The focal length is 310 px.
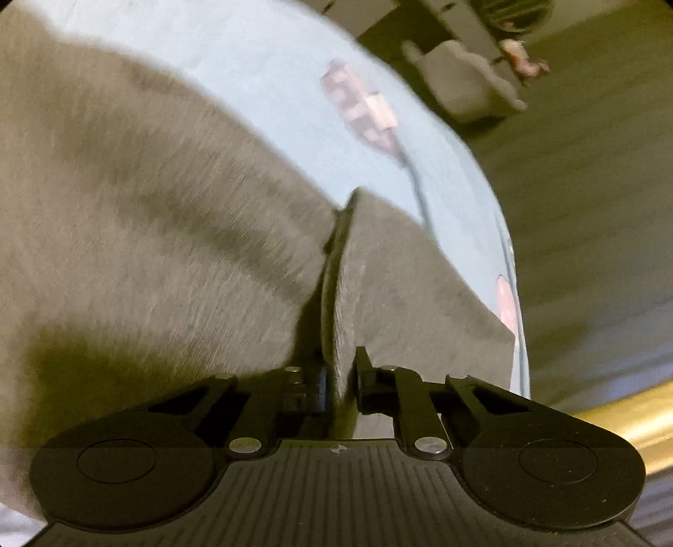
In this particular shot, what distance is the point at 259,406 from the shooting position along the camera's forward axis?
2.92 inches

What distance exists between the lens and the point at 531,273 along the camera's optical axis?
104.1 centimetres

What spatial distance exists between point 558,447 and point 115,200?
162 millimetres

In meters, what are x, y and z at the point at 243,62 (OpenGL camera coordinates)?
(-0.067, 0.152, -0.178)

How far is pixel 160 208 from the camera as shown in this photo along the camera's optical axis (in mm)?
110

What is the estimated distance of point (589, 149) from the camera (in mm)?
906

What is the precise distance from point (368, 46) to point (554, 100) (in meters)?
0.93

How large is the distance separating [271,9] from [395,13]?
112.2cm

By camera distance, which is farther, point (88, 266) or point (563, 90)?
point (563, 90)

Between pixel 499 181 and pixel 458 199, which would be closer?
pixel 458 199

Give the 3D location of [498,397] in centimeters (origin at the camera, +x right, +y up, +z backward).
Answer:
(4.7, -3.6, -7.7)

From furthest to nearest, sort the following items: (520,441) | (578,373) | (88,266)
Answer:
(578,373), (88,266), (520,441)

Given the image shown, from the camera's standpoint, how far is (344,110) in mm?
242

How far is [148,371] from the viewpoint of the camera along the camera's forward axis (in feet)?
0.32

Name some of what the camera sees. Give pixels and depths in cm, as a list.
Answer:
- pants (168, 235): 11.2 cm
- sheet (261, 55): 19.3 cm

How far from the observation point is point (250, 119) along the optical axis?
165 millimetres

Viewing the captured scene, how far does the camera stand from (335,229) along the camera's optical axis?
154 millimetres

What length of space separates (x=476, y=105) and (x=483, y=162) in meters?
0.33
